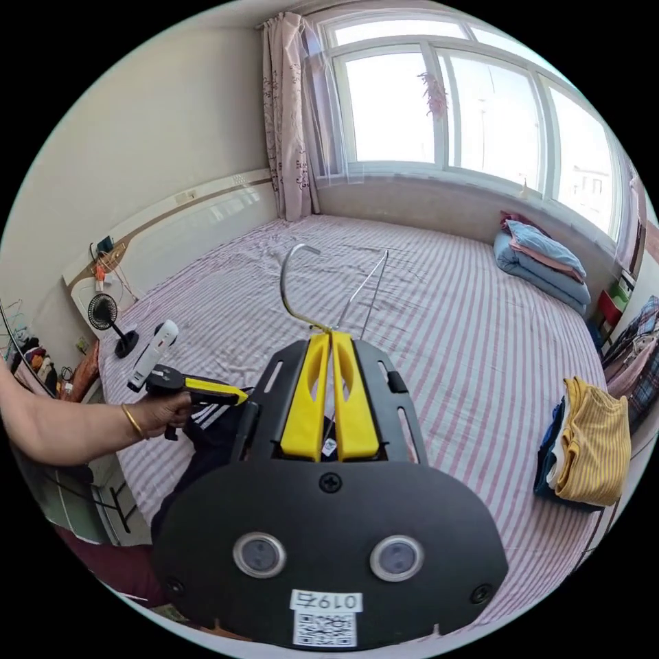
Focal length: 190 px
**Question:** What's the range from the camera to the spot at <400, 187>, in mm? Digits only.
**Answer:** 1117

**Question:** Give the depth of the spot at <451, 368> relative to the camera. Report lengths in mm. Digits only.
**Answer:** 427

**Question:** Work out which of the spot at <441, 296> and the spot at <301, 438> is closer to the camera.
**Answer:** spot at <301, 438>

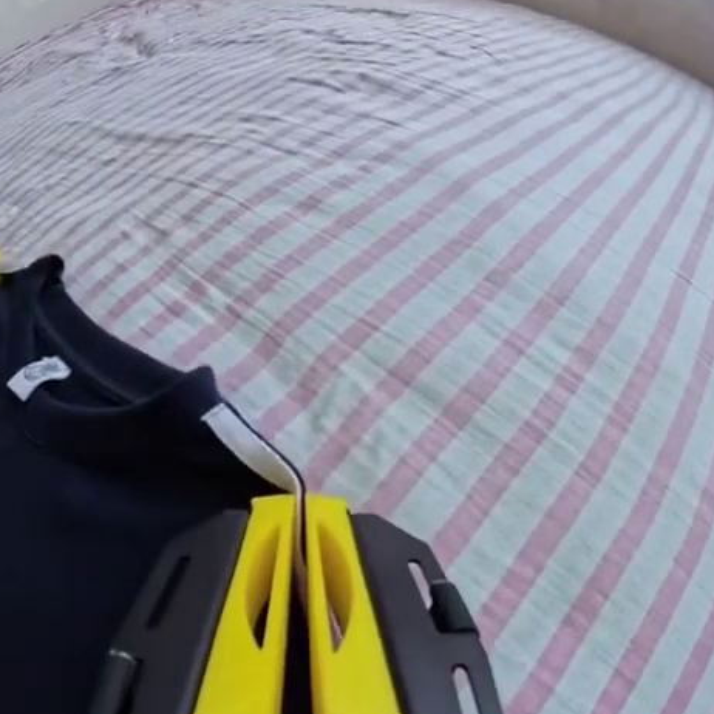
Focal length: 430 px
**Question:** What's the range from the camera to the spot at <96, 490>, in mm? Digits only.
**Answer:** 180

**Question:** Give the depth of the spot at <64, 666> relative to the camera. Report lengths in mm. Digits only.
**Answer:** 129

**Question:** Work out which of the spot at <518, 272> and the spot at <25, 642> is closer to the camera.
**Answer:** spot at <25, 642>

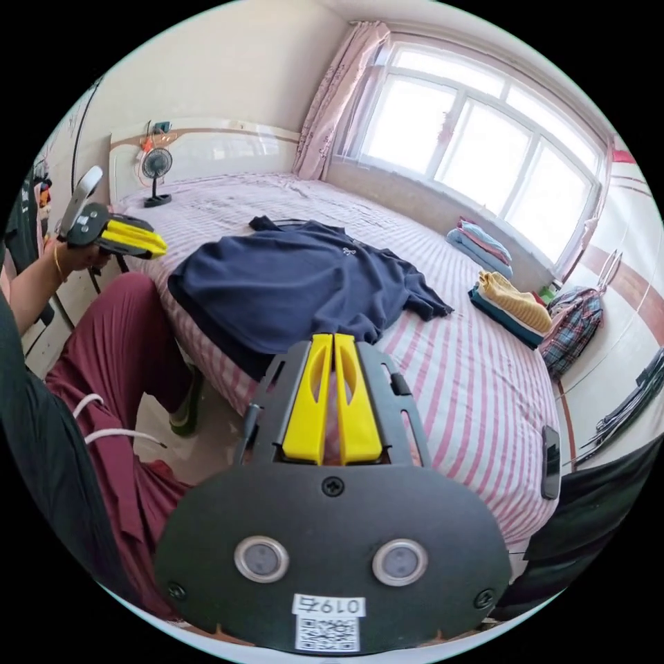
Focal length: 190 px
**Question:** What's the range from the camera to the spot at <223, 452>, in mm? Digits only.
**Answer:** 610

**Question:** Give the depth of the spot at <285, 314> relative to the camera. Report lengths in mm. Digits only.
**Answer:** 316

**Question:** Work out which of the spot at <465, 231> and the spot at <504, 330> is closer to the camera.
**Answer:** spot at <504, 330>

